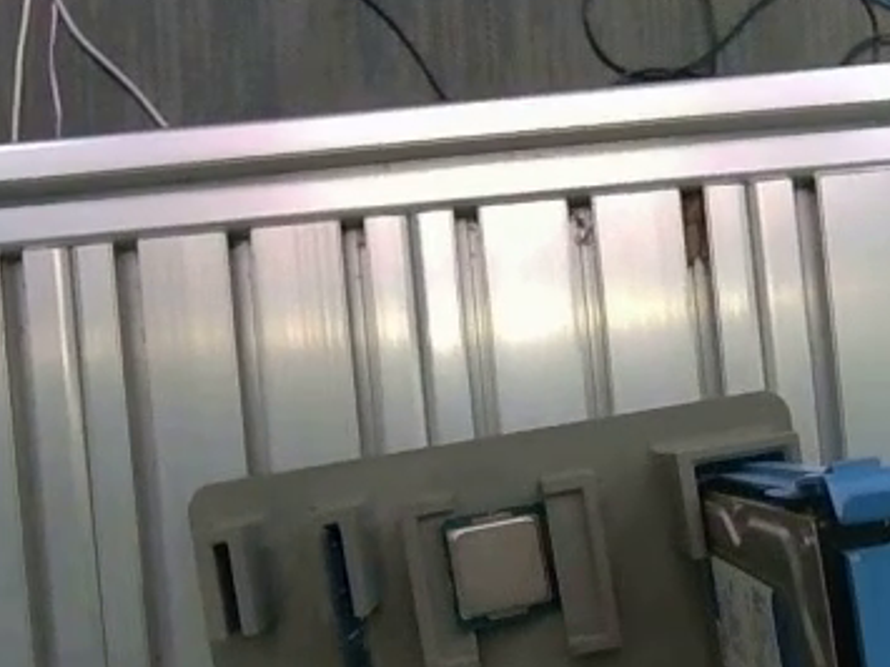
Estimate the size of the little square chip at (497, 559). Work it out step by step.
True size ≈ 3.3 cm
Edge pixels: (490, 517), (508, 615)
Size in the image = √((508 - 490)² + (615 - 517)²) = 100 px
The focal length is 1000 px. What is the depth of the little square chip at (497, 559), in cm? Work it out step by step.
Distance = focal length · true size / size in the image = 1000 · 3.3 / 100 = 33.0 cm
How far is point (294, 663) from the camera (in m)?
0.34
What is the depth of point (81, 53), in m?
1.20
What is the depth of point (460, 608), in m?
0.33
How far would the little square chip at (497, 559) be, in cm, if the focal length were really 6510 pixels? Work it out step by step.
Distance = focal length · true size / size in the image = 6510 · 3.3 / 100 = 214.8 cm
